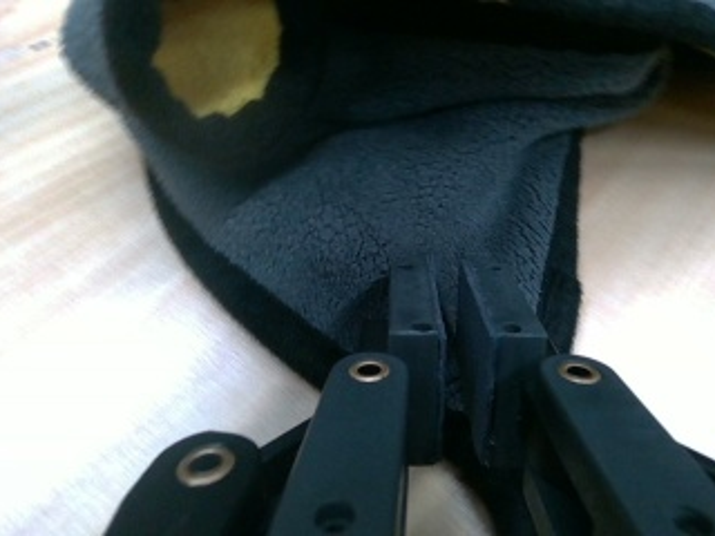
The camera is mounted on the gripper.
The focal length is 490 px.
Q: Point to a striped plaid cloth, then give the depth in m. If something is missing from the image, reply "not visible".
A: not visible
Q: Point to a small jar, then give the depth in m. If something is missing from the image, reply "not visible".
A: not visible
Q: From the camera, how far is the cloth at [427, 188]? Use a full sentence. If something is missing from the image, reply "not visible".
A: The z-distance from the camera to the cloth at [427, 188] is 0.155 m.
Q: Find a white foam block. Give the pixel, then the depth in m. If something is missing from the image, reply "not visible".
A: not visible
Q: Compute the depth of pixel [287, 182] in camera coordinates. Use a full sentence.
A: The distance between the lens and pixel [287, 182] is 0.155 m.
